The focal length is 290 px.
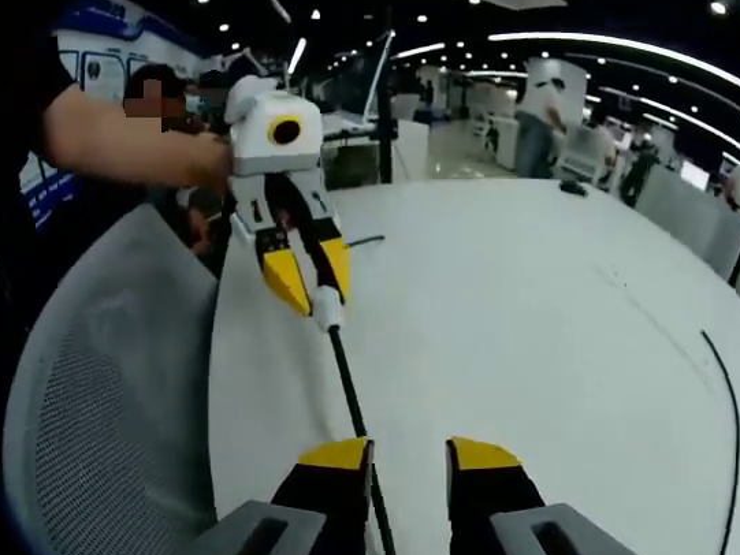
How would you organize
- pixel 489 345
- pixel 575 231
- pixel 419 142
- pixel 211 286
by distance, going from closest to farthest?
pixel 489 345
pixel 211 286
pixel 575 231
pixel 419 142

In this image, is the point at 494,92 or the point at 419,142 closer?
the point at 419,142

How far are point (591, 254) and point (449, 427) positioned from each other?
1.450 feet

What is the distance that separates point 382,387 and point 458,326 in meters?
0.113

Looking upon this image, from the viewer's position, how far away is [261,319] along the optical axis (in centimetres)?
32.4

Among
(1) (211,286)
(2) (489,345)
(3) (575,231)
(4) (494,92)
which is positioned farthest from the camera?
(4) (494,92)

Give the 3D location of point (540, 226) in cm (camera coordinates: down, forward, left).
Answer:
(-11.1, 51.0, -34.4)

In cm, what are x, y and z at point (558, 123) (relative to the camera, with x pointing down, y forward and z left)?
(-190.8, 255.7, -217.3)

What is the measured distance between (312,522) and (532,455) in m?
0.210

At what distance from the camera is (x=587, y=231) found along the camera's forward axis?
19.81 inches

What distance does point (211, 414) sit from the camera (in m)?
0.221

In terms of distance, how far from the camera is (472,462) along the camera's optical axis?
3.00 inches

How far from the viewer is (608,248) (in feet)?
1.470

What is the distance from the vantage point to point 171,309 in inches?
11.09

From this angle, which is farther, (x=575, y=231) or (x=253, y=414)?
(x=575, y=231)

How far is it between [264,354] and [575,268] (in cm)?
46.7

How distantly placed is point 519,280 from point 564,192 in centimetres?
60.9

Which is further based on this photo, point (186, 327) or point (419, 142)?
point (419, 142)

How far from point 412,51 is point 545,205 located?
584.5cm

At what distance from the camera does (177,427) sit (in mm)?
199

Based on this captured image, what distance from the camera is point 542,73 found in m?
2.637

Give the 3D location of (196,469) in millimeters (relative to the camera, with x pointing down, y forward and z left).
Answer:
(166, 183, 163)

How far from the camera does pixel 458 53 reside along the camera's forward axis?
435.9 centimetres
